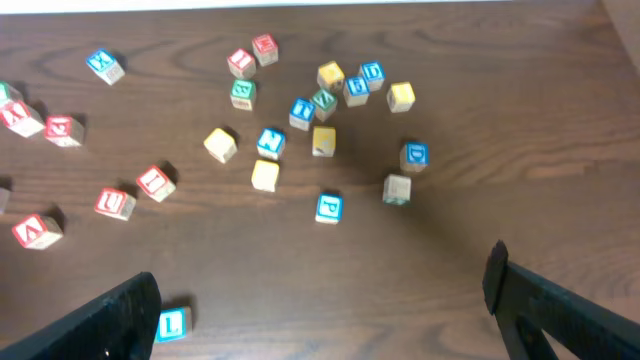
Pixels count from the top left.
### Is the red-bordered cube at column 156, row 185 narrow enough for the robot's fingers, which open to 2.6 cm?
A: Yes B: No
B

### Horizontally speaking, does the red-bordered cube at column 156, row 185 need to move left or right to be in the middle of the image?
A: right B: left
A

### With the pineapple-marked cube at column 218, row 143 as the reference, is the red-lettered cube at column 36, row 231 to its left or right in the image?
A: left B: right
A

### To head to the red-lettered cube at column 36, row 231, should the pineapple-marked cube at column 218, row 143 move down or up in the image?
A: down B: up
A

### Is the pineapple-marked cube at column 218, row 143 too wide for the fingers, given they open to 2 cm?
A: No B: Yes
B

